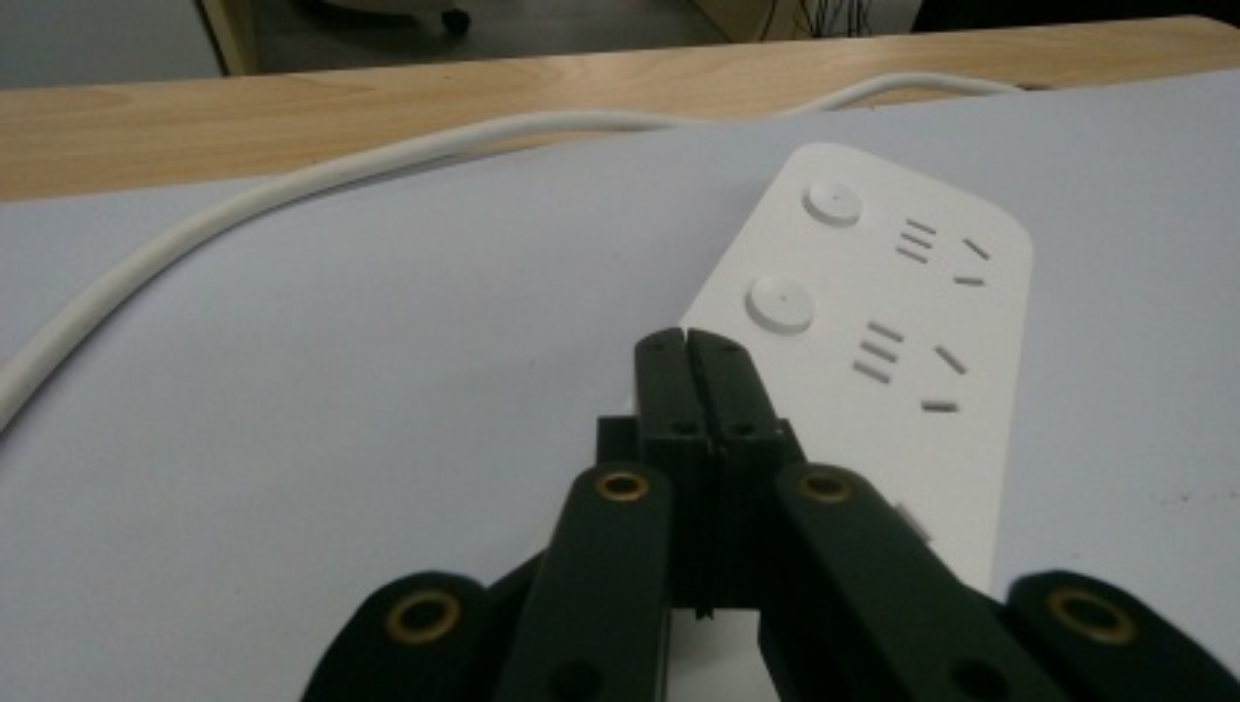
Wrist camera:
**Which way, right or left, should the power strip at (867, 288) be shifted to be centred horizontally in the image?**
Left.

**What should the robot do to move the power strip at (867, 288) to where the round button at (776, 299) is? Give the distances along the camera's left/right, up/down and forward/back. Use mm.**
23 millimeters to the left, 3 millimeters down and 9 millimeters back.

